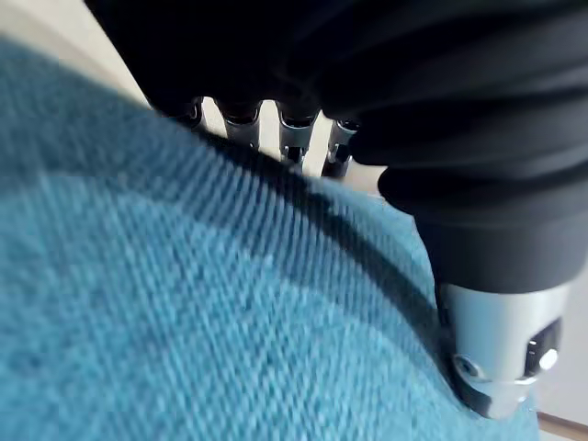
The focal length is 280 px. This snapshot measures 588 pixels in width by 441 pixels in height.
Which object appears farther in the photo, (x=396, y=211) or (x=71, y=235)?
(x=396, y=211)

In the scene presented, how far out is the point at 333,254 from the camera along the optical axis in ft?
0.304

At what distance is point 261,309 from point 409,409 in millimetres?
59

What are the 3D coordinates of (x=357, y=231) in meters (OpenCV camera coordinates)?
(0.021, 0.001, 0.103)

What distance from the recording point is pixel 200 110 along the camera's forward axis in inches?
4.37

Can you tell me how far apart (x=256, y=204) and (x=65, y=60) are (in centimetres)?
11.6

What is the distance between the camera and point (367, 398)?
0.083m

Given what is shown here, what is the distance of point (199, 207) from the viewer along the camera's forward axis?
0.077 metres

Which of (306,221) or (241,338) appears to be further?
(306,221)

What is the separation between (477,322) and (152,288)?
0.085 metres

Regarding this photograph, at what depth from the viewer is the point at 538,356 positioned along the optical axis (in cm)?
7.8

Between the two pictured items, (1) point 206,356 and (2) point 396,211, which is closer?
(1) point 206,356

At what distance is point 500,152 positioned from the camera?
52mm

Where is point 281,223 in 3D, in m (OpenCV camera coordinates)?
(-0.006, -0.002, 0.088)

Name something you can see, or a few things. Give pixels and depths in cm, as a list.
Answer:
- cushion [185,302]: 6.4 cm

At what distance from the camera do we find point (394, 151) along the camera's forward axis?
6.4 cm

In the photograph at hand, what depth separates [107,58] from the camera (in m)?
0.137

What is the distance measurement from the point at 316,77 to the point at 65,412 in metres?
0.086
